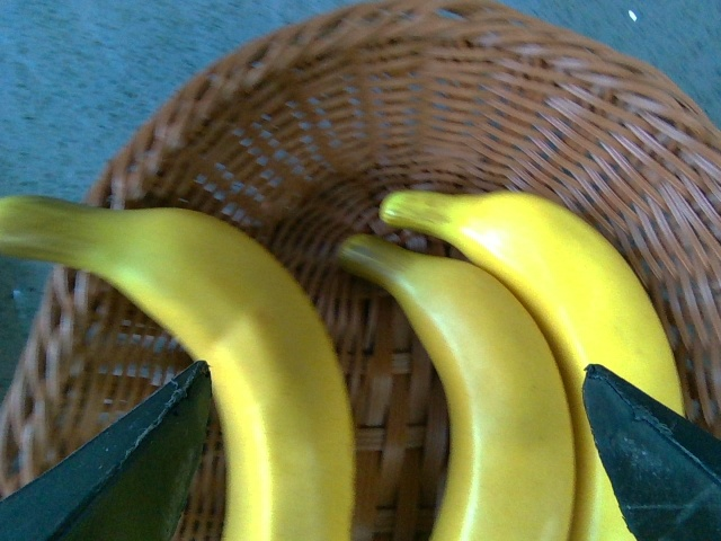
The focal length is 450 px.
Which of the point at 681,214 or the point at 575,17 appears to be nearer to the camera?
the point at 681,214

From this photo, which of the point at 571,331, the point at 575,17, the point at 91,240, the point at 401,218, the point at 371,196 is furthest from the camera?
the point at 575,17

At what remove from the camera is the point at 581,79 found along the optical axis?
155 millimetres

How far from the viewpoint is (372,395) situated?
176mm

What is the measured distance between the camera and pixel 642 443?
0.081 metres

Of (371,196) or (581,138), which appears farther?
(371,196)

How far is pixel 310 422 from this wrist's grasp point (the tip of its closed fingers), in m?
0.036

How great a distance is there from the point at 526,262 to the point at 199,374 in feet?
0.367

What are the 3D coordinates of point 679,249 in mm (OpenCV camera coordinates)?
(115, -9, 159)

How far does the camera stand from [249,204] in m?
0.174

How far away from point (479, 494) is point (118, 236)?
128mm

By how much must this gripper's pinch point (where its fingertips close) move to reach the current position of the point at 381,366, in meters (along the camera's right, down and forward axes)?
(0.000, 0.014, 0.077)

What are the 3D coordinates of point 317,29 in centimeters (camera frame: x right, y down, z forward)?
(-1.4, -8.1, 14.8)

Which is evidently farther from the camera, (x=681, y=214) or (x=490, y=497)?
(x=681, y=214)

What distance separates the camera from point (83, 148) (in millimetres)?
210

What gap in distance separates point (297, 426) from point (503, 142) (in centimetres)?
13.6

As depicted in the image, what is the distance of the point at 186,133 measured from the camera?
144 mm

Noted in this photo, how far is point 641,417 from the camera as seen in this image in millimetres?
81

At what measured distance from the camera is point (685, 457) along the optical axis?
0.236ft

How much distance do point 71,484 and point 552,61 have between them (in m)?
0.174

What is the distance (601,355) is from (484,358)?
1.48 inches

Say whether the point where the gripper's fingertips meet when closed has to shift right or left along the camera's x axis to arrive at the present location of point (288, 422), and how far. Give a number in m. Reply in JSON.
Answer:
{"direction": "left", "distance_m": 0.027}

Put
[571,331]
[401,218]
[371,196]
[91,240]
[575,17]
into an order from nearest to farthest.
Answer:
[91,240]
[571,331]
[401,218]
[371,196]
[575,17]

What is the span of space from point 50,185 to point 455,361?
0.197 meters

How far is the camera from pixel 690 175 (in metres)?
0.152

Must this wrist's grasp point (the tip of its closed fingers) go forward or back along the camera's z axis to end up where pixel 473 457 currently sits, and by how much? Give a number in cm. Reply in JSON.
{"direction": "forward", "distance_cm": 3.8}

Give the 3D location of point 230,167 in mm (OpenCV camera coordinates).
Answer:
(-47, -39, 160)
